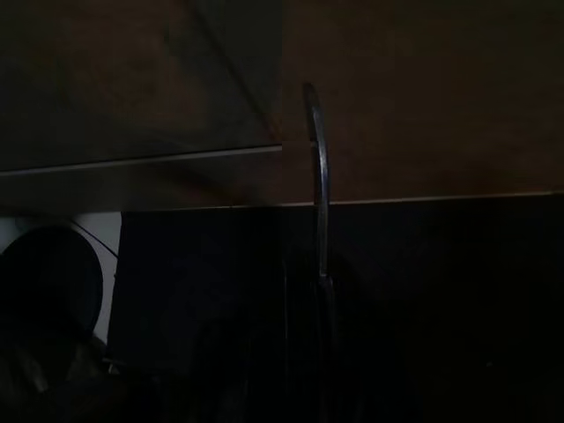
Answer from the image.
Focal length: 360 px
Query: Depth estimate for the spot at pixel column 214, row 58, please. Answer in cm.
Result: Depth: 22.3 centimetres.
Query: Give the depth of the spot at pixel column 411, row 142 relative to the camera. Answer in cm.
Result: About 35.2 centimetres.
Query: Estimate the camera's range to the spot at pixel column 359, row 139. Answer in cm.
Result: The camera is 34.6 centimetres from the spot at pixel column 359, row 139.
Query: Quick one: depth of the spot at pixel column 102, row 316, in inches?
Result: Somewhere near 29.7 inches.
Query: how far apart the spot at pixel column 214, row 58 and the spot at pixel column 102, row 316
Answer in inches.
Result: Somewhere around 27.9 inches.
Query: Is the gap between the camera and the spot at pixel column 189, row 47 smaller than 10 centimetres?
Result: nope
